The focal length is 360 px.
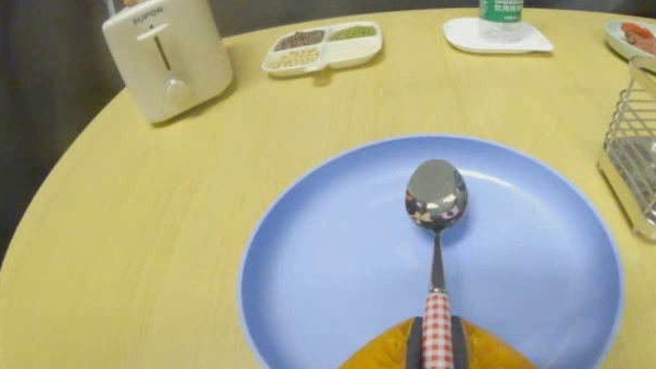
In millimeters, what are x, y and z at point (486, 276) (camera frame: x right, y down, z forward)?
(86, 60, 181)

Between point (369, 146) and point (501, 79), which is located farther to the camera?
point (501, 79)

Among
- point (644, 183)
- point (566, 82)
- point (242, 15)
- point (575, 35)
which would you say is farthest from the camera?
point (242, 15)

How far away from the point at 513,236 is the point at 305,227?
130mm

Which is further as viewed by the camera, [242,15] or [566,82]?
[242,15]

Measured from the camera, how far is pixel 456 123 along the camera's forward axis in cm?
30.0

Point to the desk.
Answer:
(116, 233)

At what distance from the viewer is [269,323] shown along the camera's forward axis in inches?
7.04

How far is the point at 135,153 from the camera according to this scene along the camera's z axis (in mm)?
408

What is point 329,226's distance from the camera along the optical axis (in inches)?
9.08

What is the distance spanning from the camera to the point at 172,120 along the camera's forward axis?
0.440m

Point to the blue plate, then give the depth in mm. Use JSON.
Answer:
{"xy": [348, 267], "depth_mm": 208}

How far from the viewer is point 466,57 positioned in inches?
15.67

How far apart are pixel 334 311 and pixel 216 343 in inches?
3.34

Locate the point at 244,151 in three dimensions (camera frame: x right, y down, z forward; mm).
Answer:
(-83, -36, 342)

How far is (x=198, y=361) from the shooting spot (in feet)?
0.633

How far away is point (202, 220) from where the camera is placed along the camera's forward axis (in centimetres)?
28.5

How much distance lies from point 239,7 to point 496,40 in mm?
535

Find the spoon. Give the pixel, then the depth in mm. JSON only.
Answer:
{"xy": [437, 220], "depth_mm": 188}

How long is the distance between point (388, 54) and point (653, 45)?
37.7 centimetres
